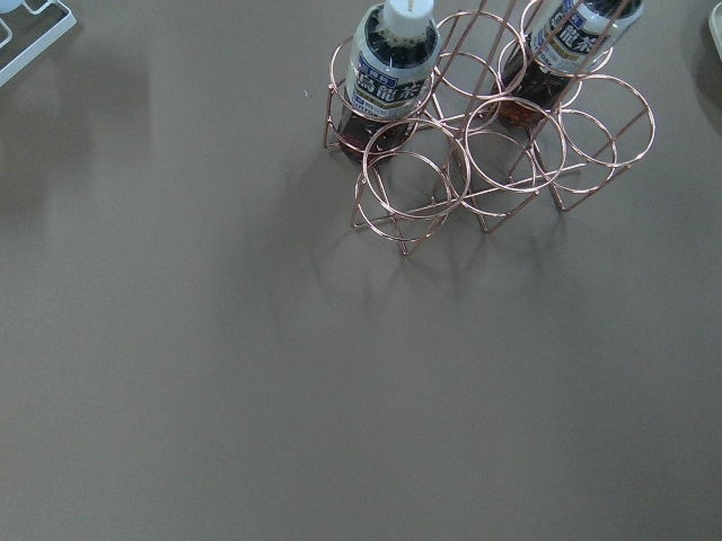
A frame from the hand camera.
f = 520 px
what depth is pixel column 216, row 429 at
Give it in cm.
about 45.2 cm
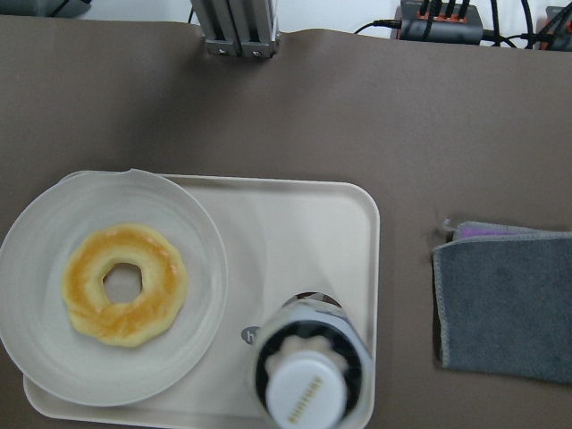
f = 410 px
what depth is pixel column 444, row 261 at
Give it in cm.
about 36.5 cm
